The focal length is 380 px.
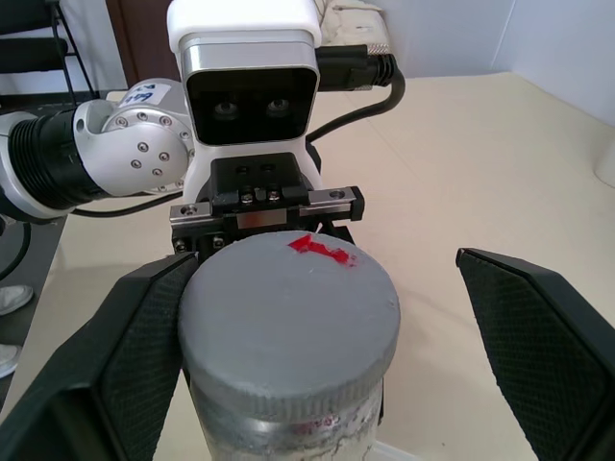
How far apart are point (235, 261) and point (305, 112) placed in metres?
0.071

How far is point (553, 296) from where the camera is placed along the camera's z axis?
69 mm

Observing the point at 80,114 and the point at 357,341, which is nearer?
the point at 357,341

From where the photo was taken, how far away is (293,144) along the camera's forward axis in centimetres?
15.2

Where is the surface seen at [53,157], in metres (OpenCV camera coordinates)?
(-0.134, -0.039, 0.207)

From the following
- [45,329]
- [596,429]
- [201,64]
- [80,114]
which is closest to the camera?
[596,429]

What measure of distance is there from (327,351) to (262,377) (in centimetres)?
1.3

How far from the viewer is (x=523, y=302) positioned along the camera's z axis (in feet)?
0.244

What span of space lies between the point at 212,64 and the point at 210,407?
0.085 m

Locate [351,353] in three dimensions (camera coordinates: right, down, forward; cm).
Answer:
(1.0, 2.3, 6.9)

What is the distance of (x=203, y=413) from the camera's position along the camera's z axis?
7.8cm

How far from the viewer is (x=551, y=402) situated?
0.066 metres

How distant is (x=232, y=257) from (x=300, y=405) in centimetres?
3.7

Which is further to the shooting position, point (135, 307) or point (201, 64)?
point (201, 64)

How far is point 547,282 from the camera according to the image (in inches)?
2.85

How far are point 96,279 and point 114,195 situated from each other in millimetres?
122

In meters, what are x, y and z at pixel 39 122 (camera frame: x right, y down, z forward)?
(-0.145, -0.060, 0.212)

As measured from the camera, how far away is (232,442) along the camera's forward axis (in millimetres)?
75

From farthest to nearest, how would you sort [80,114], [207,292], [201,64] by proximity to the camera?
[80,114], [201,64], [207,292]

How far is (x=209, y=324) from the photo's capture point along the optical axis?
7.4cm

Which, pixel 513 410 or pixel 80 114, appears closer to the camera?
pixel 513 410

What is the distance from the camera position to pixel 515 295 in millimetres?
77

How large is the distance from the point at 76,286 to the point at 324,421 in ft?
0.984
